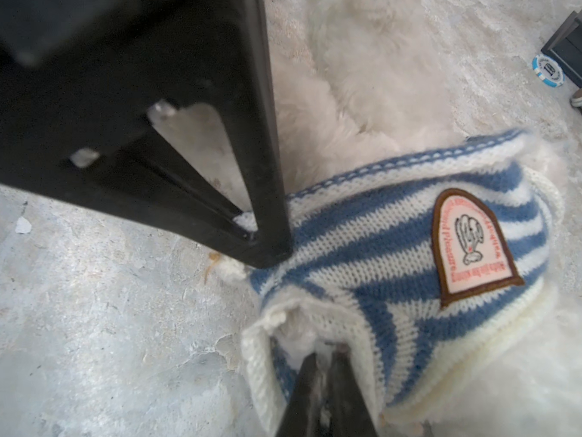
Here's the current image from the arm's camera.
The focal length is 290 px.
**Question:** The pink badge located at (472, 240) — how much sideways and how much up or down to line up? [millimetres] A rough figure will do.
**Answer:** right by 56mm, up by 30mm

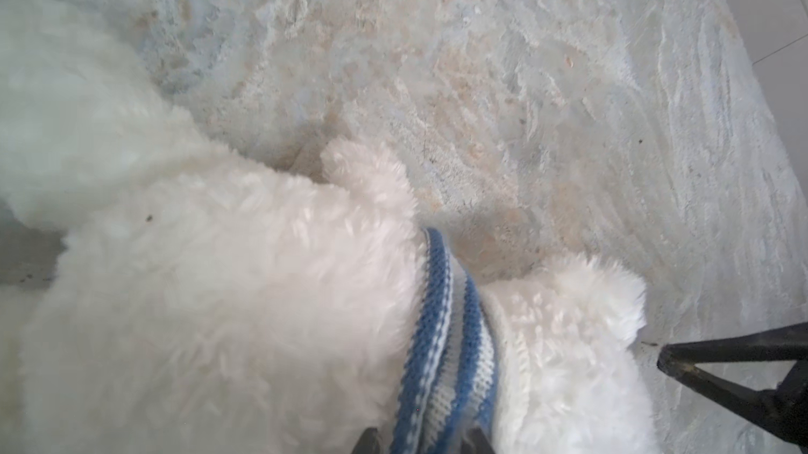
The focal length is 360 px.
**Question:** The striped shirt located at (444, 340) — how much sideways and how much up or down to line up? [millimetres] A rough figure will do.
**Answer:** right by 8mm, up by 13mm

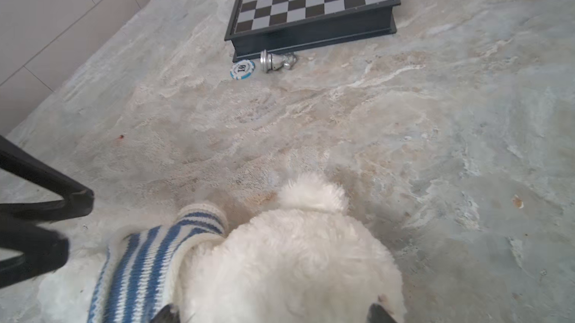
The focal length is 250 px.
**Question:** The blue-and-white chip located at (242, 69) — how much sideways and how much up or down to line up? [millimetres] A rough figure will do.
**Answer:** left by 35mm, up by 43mm

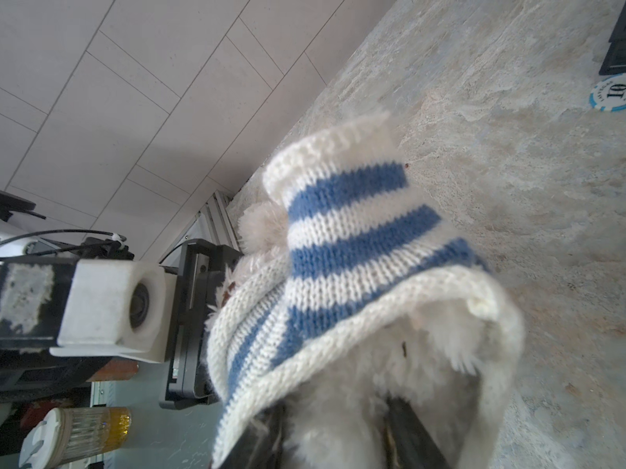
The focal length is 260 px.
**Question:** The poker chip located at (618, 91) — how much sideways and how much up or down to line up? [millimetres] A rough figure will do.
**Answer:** right by 297mm, up by 104mm

